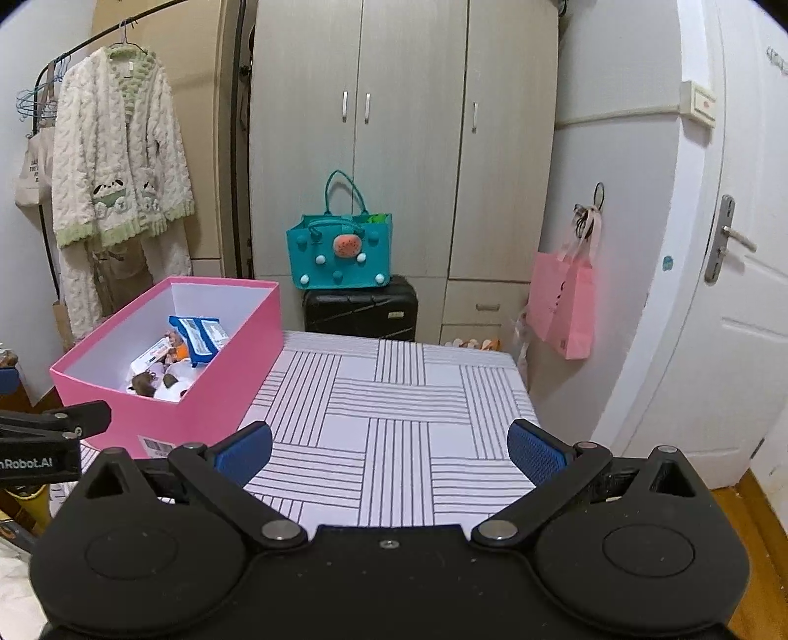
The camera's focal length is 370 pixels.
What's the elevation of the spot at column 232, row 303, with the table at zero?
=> It's 6.9 cm up.
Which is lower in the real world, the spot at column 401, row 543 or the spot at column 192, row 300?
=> It's the spot at column 192, row 300.
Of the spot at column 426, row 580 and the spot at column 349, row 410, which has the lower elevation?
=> It's the spot at column 349, row 410.
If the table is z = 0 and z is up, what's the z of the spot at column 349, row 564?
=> It's 22.9 cm up.
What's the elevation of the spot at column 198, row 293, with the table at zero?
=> It's 8.1 cm up.
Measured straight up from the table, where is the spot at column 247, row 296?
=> Its height is 8.1 cm.
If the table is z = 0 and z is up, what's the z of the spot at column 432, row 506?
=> Its height is 0.0 cm.
